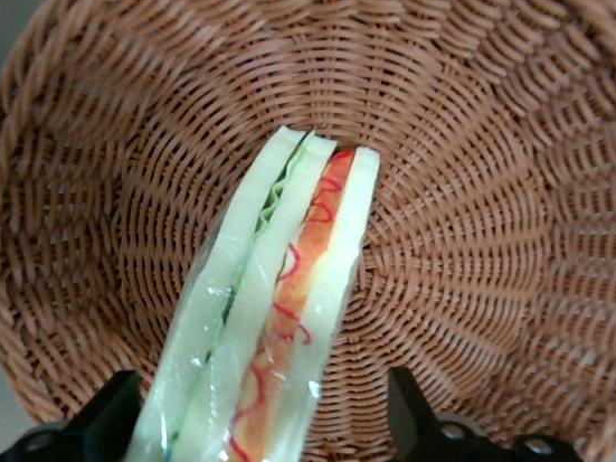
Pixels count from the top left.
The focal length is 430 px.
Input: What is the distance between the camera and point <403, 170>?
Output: I'd estimate 20.2 cm.
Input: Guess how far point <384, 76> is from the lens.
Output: 19.4 cm from the camera.
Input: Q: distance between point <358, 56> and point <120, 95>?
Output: Close to 10.5 cm.
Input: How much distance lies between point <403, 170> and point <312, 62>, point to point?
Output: They're about 6.4 cm apart.
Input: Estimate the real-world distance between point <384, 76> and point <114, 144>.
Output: Approximately 12.8 cm.
